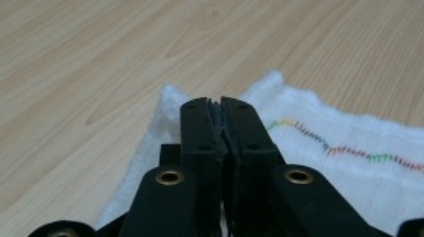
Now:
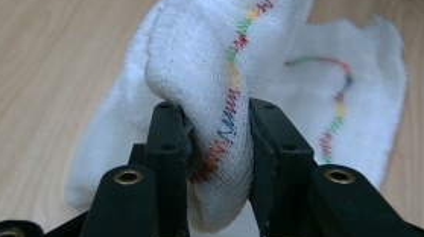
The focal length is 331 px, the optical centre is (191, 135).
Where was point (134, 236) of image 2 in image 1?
on the gripper
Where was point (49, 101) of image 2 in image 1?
hidden
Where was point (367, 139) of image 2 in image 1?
out of view
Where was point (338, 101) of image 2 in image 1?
out of view
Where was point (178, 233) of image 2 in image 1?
on the gripper
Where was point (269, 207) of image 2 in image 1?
on the gripper
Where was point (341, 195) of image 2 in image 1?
on the gripper
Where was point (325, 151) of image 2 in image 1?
out of view
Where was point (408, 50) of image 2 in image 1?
out of view
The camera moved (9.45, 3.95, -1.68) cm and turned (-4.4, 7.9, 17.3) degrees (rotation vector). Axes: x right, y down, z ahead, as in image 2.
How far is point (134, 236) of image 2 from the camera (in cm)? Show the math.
In image 1: it moves with the camera, so can't triangulate
Estimated depth: about 5.7 cm
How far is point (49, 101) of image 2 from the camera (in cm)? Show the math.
In image 1: hidden, so can't triangulate
Estimated depth: about 19.5 cm
